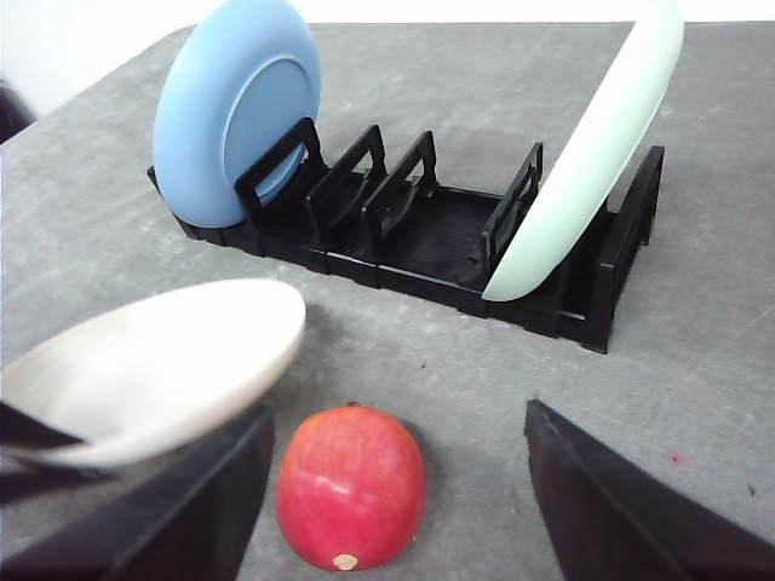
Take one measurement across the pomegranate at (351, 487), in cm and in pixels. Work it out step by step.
Physical span ≈ 7.4 cm
Opposite edges: (276, 487), (425, 487)
Span in the image = 425 - 276 = 149 px
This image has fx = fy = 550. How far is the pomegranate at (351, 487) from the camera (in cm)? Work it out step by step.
Depth = focal length × physical span / span in the image = 550 × 7.4 / 149 = 27.3 cm
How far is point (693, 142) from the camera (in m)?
0.472
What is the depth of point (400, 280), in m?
0.416
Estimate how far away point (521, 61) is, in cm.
63.2
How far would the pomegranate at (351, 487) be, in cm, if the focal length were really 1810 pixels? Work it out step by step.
Depth = focal length × physical span / span in the image = 1810 × 7.4 / 149 = 89.9 cm
